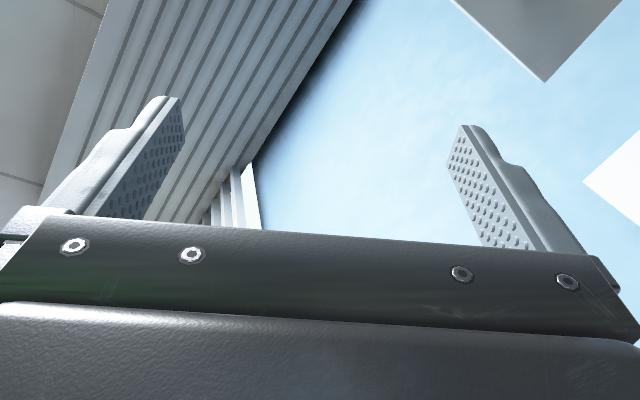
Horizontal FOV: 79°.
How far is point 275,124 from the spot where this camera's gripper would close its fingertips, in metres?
1.43

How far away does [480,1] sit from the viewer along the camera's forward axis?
15.39 inches

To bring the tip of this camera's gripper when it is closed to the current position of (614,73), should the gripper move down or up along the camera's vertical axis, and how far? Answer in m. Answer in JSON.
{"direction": "up", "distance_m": 0.143}

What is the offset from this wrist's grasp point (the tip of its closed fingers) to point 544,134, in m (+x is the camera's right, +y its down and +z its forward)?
(0.333, -0.069, 0.419)

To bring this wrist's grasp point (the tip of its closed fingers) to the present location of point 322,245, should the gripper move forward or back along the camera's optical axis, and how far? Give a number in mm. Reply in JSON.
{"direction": "back", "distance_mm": 85}

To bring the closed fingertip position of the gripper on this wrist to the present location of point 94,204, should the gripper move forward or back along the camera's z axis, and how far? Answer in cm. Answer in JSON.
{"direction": "back", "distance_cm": 6.3}

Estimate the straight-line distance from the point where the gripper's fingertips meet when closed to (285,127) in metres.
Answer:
1.32

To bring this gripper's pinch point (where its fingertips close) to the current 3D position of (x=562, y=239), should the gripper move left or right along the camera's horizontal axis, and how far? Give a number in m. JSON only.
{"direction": "right", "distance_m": 0.065}

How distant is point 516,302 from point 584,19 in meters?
0.49

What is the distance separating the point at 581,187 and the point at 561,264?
1.716 ft

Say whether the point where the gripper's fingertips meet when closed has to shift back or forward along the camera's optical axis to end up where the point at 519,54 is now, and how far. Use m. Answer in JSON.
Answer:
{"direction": "forward", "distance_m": 0.275}

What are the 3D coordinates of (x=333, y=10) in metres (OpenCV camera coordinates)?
(0.045, -0.628, 1.297)

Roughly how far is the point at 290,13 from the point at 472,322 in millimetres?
1362

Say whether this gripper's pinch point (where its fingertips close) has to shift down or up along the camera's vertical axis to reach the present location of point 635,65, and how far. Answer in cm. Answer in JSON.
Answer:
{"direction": "up", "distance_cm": 14.7}

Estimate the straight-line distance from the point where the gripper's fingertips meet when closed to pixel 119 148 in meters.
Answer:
0.07

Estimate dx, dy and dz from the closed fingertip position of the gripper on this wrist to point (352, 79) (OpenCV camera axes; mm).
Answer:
(95, -325, 984)

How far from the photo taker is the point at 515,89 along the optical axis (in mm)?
652

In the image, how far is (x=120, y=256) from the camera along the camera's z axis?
69mm

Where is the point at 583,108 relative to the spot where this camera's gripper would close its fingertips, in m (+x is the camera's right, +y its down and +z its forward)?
(0.367, -0.100, 0.384)

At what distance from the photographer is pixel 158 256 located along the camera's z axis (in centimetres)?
7.0
